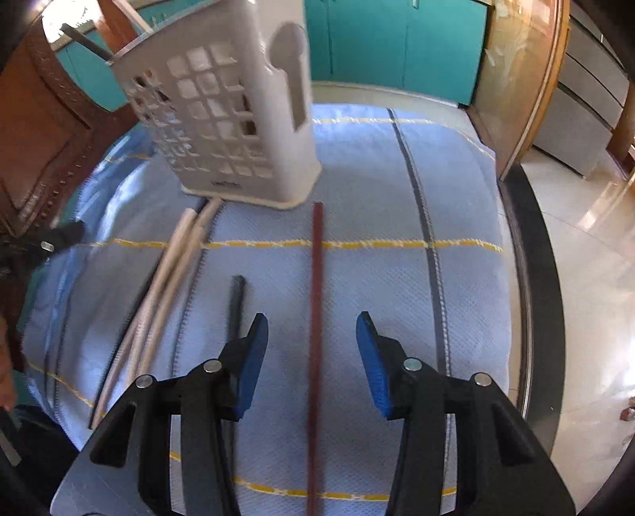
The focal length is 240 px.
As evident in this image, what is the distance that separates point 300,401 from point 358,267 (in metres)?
0.09

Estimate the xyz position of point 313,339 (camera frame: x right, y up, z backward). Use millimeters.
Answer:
(-1, -47, -136)

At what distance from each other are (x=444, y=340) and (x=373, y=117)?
0.24 meters

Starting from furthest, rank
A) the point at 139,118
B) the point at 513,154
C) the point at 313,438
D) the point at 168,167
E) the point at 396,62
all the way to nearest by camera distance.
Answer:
the point at 396,62 > the point at 513,154 > the point at 168,167 > the point at 139,118 > the point at 313,438

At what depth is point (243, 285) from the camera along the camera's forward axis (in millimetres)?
157

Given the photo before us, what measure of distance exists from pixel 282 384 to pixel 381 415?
58 mm

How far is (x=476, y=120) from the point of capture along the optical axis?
105.9 centimetres

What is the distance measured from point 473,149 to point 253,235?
9.91 inches

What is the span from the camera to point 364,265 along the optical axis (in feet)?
0.51

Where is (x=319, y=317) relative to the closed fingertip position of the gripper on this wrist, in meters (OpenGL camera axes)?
(0.002, 0.001, -0.013)

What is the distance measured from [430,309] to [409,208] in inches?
3.18

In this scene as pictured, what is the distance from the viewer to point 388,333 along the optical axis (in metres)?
0.13

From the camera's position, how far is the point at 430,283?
145 millimetres

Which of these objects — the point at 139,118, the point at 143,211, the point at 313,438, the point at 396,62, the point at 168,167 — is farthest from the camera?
the point at 396,62

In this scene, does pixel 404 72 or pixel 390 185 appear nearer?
pixel 390 185

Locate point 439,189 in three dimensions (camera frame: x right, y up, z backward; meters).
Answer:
(0.108, 0.059, -0.184)

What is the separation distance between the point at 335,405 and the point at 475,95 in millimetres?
1785

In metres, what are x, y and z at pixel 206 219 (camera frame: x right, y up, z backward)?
(-0.091, 0.032, -0.190)

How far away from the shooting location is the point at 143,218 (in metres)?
0.20

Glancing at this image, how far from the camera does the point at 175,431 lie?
4.13 inches

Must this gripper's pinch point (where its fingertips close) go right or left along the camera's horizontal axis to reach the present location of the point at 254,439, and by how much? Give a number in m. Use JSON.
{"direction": "left", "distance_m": 0.035}

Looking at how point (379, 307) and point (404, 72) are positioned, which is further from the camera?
point (404, 72)

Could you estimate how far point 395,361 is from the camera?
0.265 feet

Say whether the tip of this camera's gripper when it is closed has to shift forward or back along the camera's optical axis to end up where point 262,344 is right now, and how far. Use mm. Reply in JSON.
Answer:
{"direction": "back", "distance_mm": 25}

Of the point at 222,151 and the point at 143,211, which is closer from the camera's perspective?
the point at 222,151

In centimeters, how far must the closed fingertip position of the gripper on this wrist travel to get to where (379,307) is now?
4.0

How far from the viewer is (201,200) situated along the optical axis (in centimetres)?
20.2
